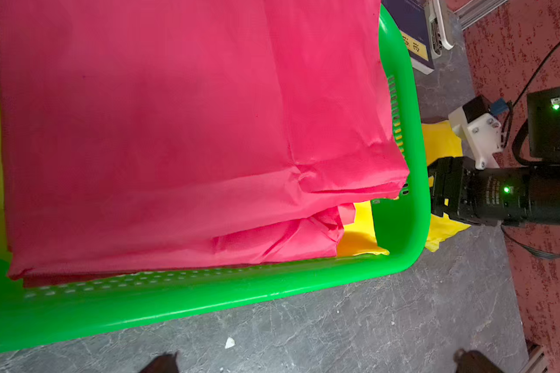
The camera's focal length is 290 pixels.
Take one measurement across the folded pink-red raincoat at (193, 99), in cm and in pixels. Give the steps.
True size ≈ 26.0 cm
Opposite edges: (1, 115), (387, 84)
Size in pixels = √((387 - 1)² + (115 - 84)²) = 387 px
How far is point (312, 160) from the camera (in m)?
0.208
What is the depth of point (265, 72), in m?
0.189
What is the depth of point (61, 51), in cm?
13.6
